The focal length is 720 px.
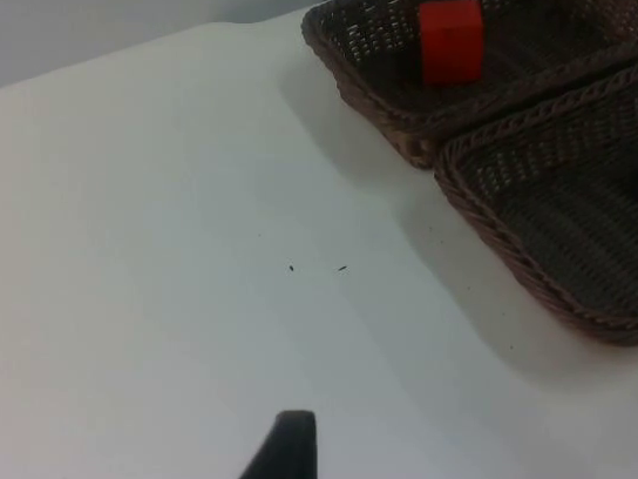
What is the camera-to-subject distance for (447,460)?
41.1cm

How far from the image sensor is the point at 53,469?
433mm

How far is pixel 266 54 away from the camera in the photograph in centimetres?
70.9

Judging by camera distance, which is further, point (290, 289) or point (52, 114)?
point (52, 114)

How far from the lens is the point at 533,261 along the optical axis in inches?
16.78

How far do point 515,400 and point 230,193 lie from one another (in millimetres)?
277

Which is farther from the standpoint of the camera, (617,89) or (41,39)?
(41,39)

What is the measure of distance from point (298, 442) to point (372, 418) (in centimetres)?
34.0

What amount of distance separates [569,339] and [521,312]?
0.114 feet

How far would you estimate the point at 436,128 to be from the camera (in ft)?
1.657

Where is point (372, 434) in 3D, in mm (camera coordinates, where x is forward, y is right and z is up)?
(426, 32, -117)

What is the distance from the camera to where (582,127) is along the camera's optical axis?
1.731ft

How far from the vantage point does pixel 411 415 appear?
43.3cm

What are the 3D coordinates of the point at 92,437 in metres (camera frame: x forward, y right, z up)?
(0.445, -0.139, -0.122)

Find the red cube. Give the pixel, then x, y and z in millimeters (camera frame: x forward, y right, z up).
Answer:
(448, 40), at (584, 104, 160)

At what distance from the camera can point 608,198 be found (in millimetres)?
519

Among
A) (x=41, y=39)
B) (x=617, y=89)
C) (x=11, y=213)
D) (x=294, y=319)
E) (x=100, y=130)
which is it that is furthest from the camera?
(x=41, y=39)

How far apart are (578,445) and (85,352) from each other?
32.0 cm
